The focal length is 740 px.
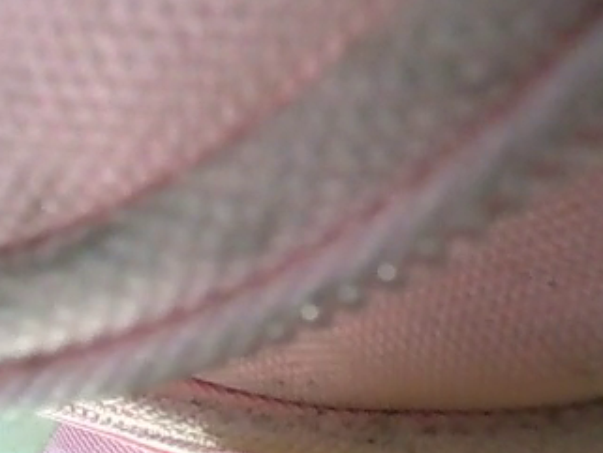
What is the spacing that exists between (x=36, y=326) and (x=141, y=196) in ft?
0.046

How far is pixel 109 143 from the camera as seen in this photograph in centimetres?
5.7

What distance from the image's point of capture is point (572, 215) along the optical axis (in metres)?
0.059

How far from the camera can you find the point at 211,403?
74 millimetres

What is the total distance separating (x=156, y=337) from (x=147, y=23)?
0.080ft

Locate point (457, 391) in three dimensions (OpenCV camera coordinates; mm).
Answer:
(15, 16, 70)

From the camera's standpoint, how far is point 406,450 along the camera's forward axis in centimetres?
7.2

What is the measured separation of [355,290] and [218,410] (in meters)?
0.024

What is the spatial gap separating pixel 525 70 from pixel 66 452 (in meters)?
0.181

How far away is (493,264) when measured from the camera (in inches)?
2.44

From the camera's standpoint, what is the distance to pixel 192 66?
0.054 metres

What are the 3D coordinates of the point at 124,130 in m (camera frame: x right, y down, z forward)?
(-0.013, -0.007, 0.056)

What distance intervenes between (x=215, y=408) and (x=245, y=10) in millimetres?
40

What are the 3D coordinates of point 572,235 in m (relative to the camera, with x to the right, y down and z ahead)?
(0.023, 0.001, 0.060)

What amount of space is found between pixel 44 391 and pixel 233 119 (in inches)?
1.10

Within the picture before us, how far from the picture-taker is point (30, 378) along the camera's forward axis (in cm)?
6.2

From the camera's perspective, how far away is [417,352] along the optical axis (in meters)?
0.067

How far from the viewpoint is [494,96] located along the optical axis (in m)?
0.051
